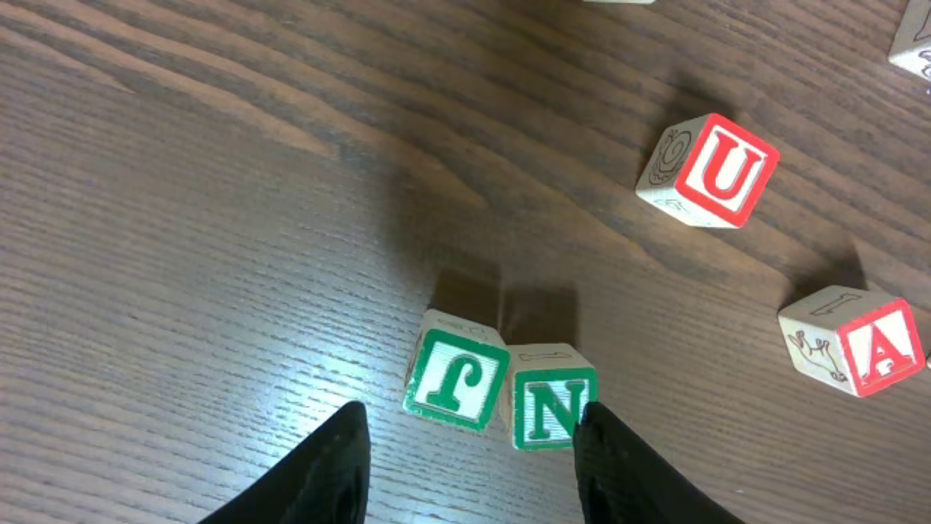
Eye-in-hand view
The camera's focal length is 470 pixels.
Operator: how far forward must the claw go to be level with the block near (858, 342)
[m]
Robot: 0.072 m
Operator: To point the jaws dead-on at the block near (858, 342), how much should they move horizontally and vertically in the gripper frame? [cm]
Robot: 14.5 cm right, 3.0 cm down
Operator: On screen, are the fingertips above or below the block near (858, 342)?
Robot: below
